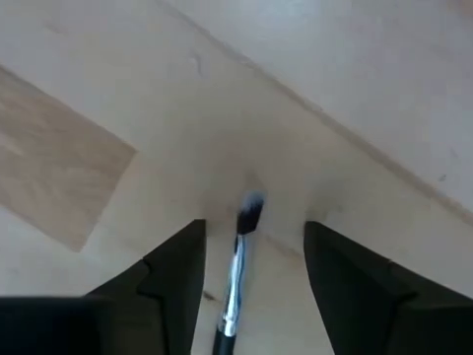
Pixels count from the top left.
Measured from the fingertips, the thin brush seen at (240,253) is 10 millimetres away.
